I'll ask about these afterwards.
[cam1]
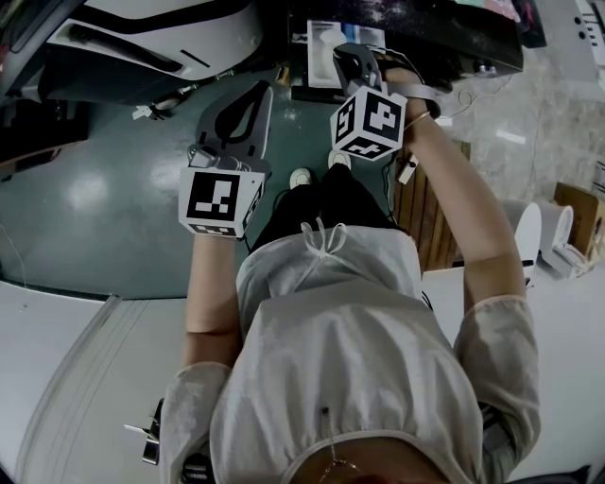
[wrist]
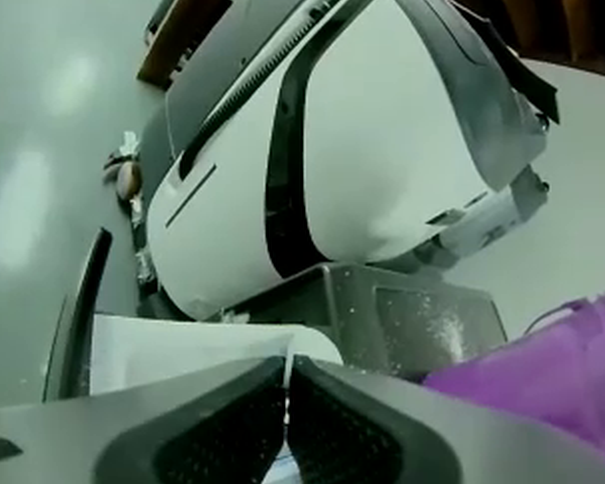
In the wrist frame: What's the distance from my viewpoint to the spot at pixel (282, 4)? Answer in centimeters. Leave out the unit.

44.1

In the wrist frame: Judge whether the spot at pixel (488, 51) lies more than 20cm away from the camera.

yes

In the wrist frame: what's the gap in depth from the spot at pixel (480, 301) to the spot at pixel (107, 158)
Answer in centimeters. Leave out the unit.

46.5

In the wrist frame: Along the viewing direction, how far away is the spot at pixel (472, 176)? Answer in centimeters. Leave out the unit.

41.1

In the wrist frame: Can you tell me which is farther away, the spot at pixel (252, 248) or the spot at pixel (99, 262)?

spot at pixel (252, 248)

